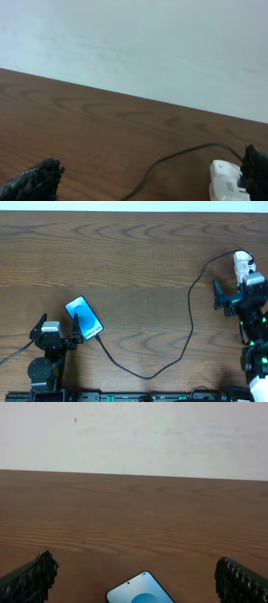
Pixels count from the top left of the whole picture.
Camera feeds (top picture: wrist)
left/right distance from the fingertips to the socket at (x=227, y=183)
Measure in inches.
6 in to the right, roughly.
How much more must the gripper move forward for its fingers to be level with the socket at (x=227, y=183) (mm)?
160 mm along the approach axis.
